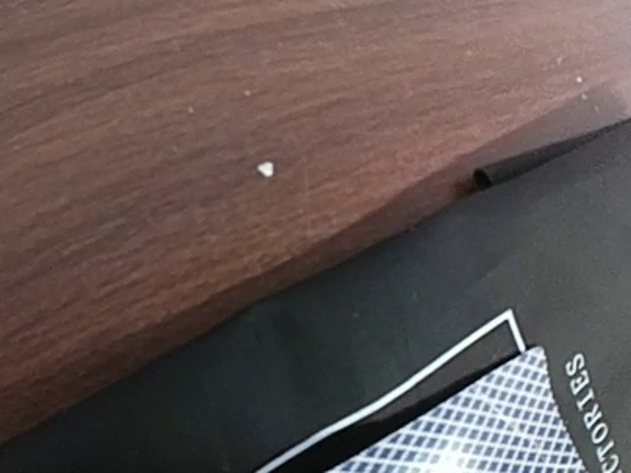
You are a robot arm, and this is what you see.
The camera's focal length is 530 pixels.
What is the distance between the camera and point (41, 66), in cm? Roughly is fine. Write numbers in words.
eleven centimetres
Work out whether point (217, 436) or point (110, 128) is the more distant one.
point (110, 128)
Work out how far point (150, 100) is from the camera's viewpoint. (in cm) Roughly is fine. Write numbers in words.
eleven centimetres
Distance of point (370, 267) from camera < 5 centimetres?
no
